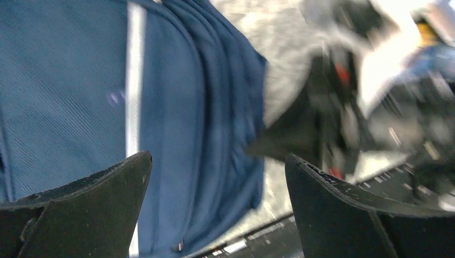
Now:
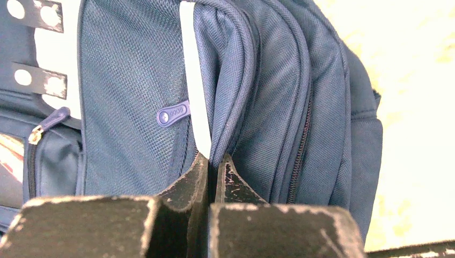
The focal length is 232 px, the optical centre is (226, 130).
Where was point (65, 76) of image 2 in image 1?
out of view
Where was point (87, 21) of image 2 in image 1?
out of view
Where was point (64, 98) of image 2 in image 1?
out of view
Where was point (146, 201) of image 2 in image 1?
moved
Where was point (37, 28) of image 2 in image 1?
out of view
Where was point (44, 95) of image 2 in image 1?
out of view
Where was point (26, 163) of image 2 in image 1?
out of view
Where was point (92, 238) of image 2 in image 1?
on the gripper
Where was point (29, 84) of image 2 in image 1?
out of view
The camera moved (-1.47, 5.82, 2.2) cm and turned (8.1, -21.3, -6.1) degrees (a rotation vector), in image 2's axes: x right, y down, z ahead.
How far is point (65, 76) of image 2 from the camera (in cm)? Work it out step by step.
Match in image 1: out of view, so can't triangulate
Depth by eye: about 20.5 cm
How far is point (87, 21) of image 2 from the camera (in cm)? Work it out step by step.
Match in image 1: out of view, so can't triangulate
Depth by eye: about 15.0 cm
